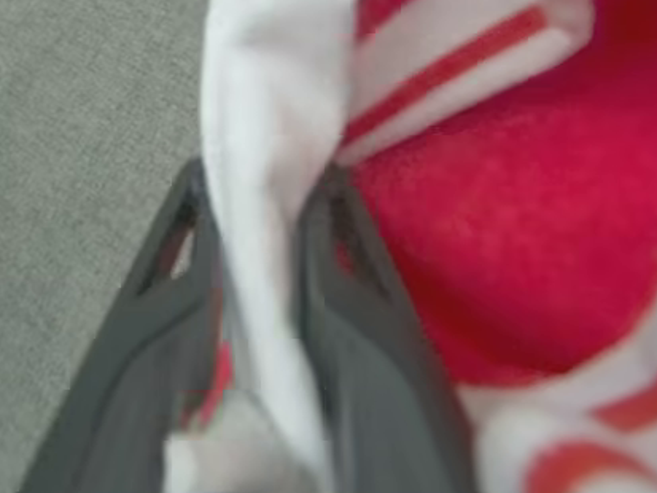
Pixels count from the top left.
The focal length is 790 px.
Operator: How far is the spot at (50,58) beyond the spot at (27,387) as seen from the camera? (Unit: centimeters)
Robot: Roughly 3.5 centimetres
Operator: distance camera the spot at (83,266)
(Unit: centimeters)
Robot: Roughly 18.0 centimetres
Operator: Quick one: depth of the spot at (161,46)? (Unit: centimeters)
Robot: Roughly 19.4 centimetres
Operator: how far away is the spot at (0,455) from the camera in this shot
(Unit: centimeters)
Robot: Roughly 17.3 centimetres
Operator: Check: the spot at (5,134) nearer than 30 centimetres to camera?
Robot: Yes
